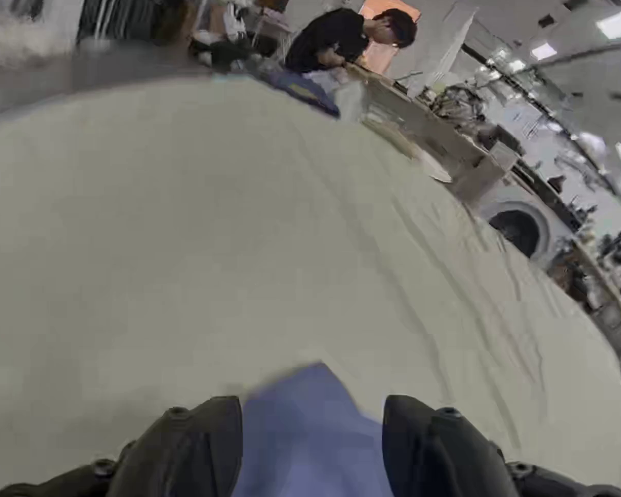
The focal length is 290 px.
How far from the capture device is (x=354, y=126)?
86.2 centimetres

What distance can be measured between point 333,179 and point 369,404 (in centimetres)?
36.8

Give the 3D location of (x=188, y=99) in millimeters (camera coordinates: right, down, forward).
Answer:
(-232, -291, 489)

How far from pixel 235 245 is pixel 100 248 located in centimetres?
13.3

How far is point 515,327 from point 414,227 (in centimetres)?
28.2

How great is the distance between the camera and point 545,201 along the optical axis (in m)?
1.216

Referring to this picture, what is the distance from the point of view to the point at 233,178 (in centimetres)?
36.9

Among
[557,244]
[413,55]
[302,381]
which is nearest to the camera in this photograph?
[302,381]

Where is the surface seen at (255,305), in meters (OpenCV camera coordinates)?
(-0.049, 0.051, 0.253)

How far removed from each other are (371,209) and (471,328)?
25.0cm

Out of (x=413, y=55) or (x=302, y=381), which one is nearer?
(x=302, y=381)

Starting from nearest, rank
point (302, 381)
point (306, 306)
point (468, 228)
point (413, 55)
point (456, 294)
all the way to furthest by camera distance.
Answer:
point (302, 381), point (306, 306), point (456, 294), point (468, 228), point (413, 55)

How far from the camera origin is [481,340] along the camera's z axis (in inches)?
14.81

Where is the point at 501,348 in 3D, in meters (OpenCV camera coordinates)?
(0.308, 0.156, 0.386)

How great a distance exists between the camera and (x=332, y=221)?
40.3 cm

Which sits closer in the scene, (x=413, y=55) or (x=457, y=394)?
(x=457, y=394)

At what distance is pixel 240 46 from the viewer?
9.307 feet

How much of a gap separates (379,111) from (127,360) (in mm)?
1721

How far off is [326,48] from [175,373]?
5.315ft

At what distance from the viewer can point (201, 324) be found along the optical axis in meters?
0.217

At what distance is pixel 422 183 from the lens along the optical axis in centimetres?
77.4

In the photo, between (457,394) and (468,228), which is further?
(468,228)

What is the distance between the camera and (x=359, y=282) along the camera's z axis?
1.113 ft
